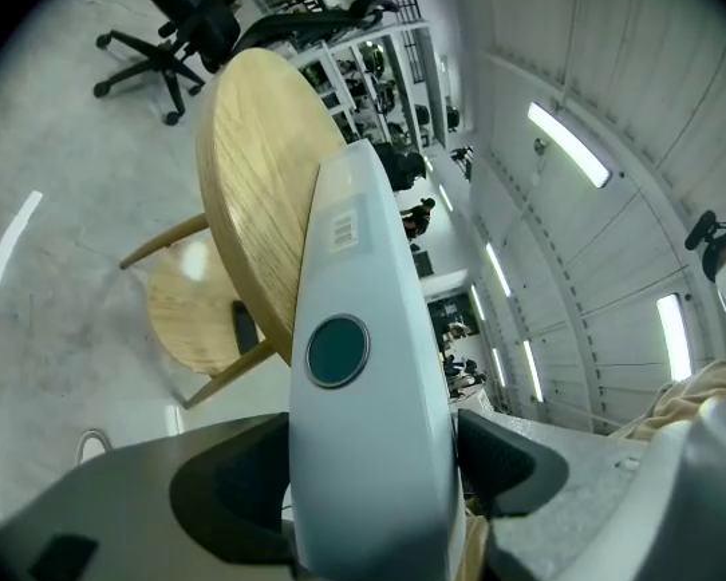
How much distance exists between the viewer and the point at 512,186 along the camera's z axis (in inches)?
108.32

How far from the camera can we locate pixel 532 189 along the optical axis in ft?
7.33

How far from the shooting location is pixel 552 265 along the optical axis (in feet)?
7.13

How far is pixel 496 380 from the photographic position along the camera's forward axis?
4233 mm

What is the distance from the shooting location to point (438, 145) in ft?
9.77

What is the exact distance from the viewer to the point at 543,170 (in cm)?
192.6

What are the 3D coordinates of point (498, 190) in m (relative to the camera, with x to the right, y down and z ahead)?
(2.516, -1.958, 3.175)

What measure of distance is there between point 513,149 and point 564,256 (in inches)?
73.39

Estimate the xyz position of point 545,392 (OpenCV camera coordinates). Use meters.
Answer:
(3.608, 1.985, 2.775)

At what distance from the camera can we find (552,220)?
2.08 meters

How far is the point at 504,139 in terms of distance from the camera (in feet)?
8.22

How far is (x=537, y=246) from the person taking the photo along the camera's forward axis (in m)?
2.35

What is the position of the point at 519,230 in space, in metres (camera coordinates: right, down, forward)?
(2.717, -1.118, 2.939)
